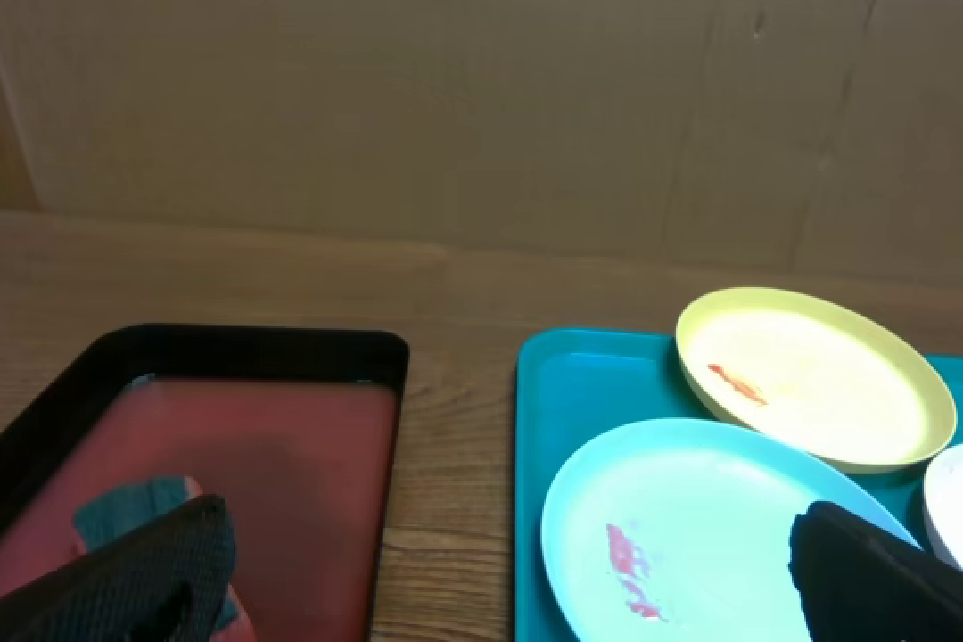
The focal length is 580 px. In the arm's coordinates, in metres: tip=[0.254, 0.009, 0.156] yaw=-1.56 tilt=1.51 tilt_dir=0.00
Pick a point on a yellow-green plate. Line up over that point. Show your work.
Yellow-green plate: at (801, 371)
Going straight down, the gripper lands: below the image
Offset right in the image ≈ 0.229 m
Offset up in the image ≈ 0.289 m
Image right, in the arm's axes = (cos(yaw), sin(yaw)) = (cos(-1.56), sin(-1.56)) = (0.011, -1.000)
Image up, in the arm's axes = (-sin(yaw), cos(yaw)) = (1.000, 0.011)
Move = offset right * image right + offset up * image up = 0.229 * (0.011, -1.000) + 0.289 * (1.000, 0.011) = (0.292, -0.226) m
Goal = tip + move = (0.254, 0.009) + (0.292, -0.226) = (0.546, -0.217) m
Length of the move = sqrt(0.292^2 + (-0.226)^2) = 0.369 m
Lined up before the move (within 0.02 m)? 0.369 >= 0.02, so no
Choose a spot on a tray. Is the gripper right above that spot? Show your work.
Tray: at (598, 375)
Going straight down, the gripper lands: below the image
Offset right in the image ≈ 0.076 m
Offset up in the image ≈ 0.280 m
Image right, in the arm's axes = (cos(yaw), sin(yaw)) = (cos(-1.56), sin(-1.56)) = (0.011, -1.000)
Image up, in the arm's axes = (-sin(yaw), cos(yaw)) = (1.000, 0.011)
Move = offset right * image right + offset up * image up = 0.076 * (0.011, -1.000) + 0.280 * (1.000, 0.011) = (0.281, -0.073) m
Goal = tip + move = (0.254, 0.009) + (0.281, -0.073) = (0.535, -0.064) m
Length of the move = sqrt(0.281^2 + (-0.073)^2) = 0.290 m
Lined up (within 0.02 m)? 0.290 >= 0.02, so no
